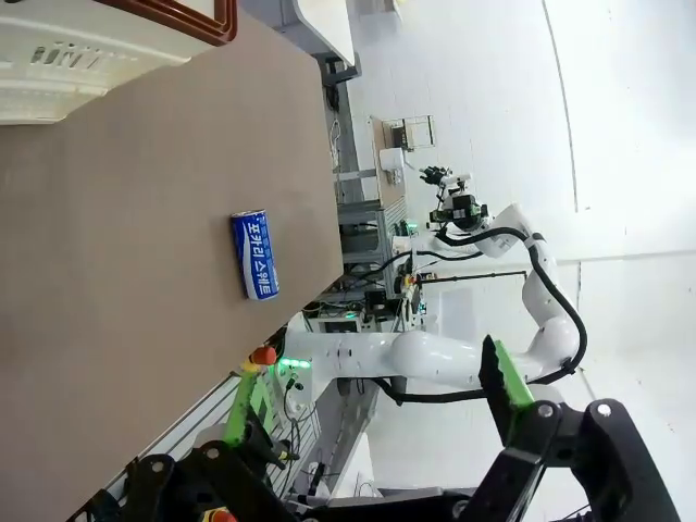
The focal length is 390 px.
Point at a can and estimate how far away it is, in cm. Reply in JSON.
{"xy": [256, 256], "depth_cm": 56.7}
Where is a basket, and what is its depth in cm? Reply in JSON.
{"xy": [88, 49], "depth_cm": 16.4}
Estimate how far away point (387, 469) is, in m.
3.201
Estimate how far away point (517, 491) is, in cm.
6.9
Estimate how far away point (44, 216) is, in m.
0.267
